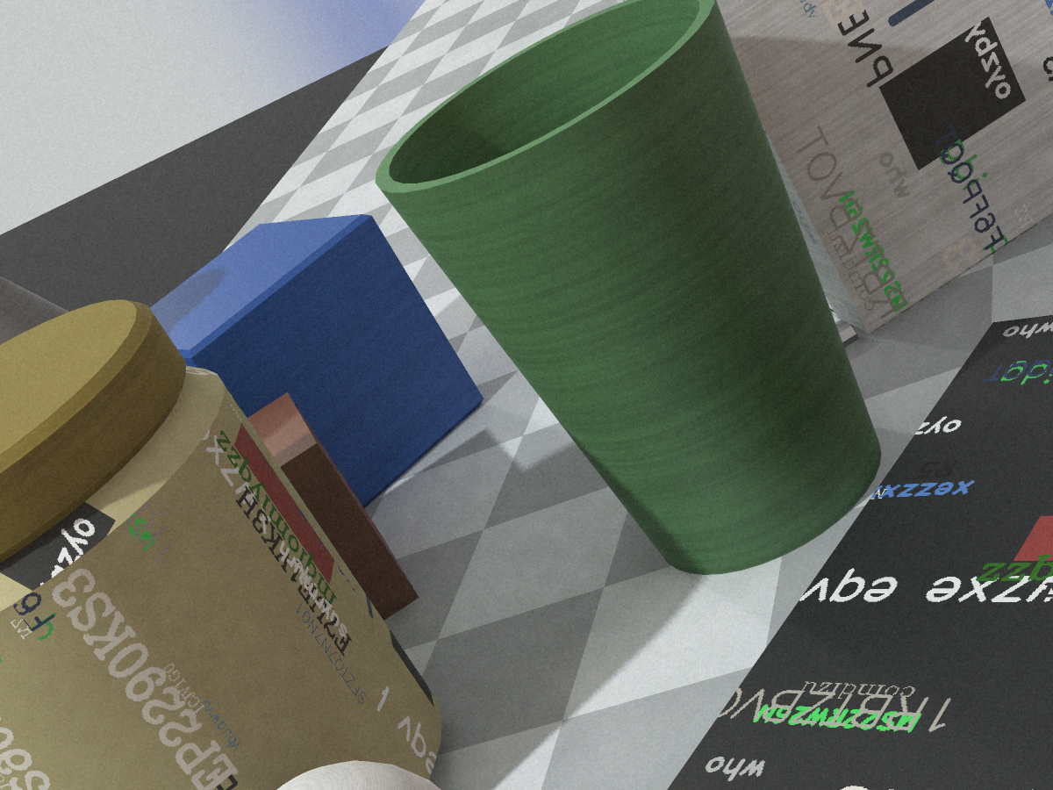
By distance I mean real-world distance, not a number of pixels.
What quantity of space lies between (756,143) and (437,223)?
2.38 inches

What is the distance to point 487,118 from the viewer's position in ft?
1.220

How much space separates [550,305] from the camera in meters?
0.327

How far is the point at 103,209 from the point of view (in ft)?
17.197

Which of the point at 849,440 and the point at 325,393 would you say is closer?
the point at 849,440

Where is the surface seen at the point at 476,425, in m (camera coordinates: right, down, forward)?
(-0.014, 0.008, 0.488)

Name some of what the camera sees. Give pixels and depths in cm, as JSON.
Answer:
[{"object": "cube", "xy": [326, 342], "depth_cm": 46.9}]

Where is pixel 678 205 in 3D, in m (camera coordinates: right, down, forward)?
(0.027, -0.033, 0.319)

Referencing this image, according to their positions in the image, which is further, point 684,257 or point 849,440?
point 849,440

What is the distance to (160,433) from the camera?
310 millimetres

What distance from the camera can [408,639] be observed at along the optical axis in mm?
403

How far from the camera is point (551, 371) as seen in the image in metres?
0.340

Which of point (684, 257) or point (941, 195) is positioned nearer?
point (684, 257)

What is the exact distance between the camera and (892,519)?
32.7 cm

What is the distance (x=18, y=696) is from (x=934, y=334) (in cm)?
21.0

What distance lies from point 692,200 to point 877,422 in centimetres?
8.4

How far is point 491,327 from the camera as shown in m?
0.345

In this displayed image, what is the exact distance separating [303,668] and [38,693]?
46mm
